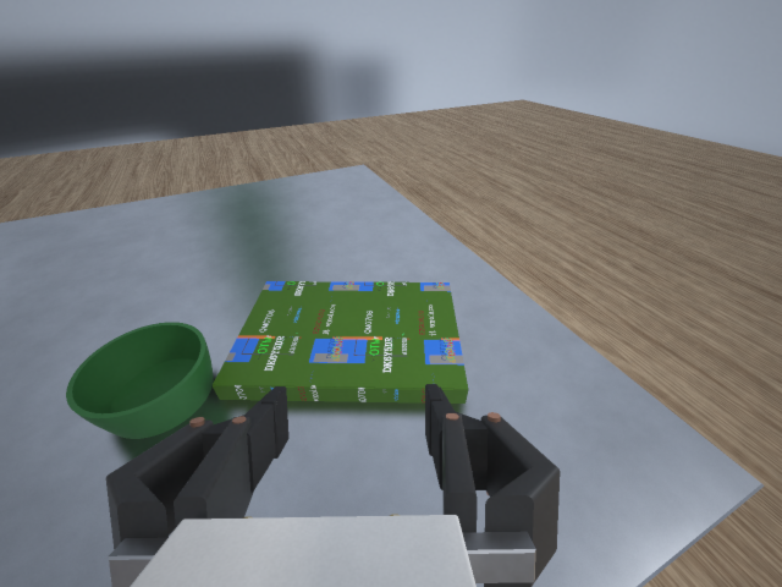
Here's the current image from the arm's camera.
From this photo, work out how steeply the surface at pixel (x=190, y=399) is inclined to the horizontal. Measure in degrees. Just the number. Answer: 80
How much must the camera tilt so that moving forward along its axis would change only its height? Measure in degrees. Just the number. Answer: 51
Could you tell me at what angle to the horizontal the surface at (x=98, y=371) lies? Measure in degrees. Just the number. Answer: 82
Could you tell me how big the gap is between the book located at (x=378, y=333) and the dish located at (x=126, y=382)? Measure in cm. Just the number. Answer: 0.8
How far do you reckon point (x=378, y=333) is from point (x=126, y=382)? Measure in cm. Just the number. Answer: 26.8
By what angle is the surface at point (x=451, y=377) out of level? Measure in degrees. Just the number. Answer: 0
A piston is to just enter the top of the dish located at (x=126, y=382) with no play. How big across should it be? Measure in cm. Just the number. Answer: 10.4
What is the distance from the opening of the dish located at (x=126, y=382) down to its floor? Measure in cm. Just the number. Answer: 4.5
